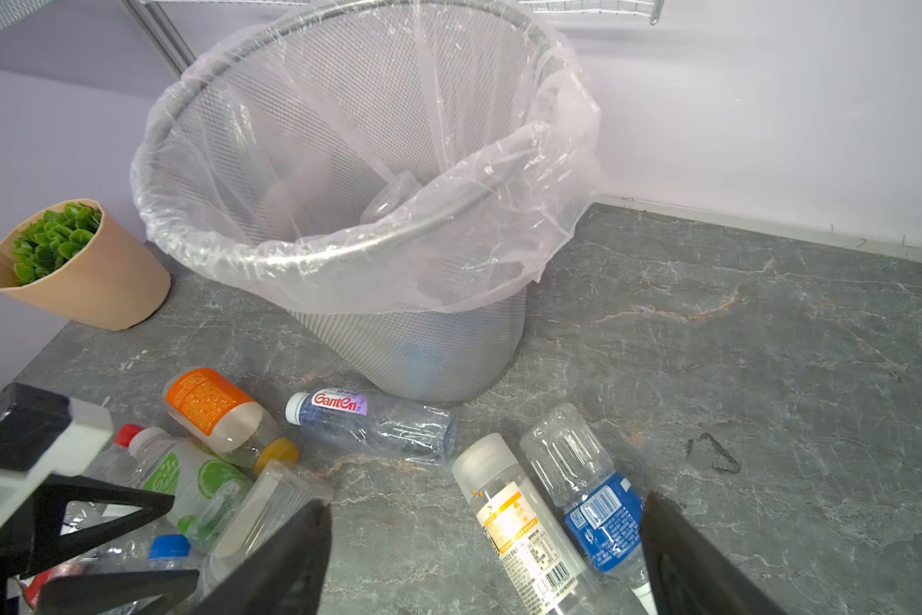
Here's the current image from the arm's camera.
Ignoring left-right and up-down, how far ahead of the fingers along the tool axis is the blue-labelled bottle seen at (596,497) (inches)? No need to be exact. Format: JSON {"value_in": 6}
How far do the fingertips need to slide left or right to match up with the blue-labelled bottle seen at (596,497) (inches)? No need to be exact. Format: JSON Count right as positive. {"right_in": 4}
